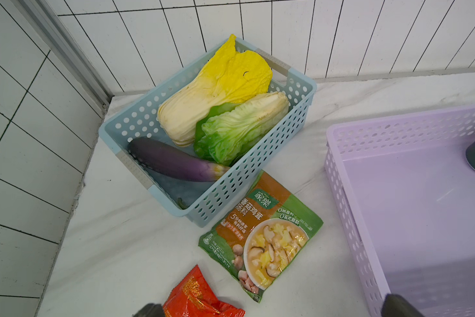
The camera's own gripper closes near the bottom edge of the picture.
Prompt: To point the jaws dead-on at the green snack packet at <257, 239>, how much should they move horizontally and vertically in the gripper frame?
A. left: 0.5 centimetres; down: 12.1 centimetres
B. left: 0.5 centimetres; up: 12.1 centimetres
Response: A. left: 0.5 centimetres; down: 12.1 centimetres

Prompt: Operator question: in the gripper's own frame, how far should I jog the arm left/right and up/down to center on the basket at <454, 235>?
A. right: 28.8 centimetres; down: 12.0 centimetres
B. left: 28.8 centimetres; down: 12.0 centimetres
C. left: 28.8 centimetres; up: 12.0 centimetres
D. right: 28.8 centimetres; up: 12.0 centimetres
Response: A. right: 28.8 centimetres; down: 12.0 centimetres

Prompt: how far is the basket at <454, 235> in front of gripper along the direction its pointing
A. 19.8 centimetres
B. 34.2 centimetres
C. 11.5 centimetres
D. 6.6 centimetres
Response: A. 19.8 centimetres

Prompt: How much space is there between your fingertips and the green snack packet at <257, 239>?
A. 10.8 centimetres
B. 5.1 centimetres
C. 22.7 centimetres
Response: C. 22.7 centimetres

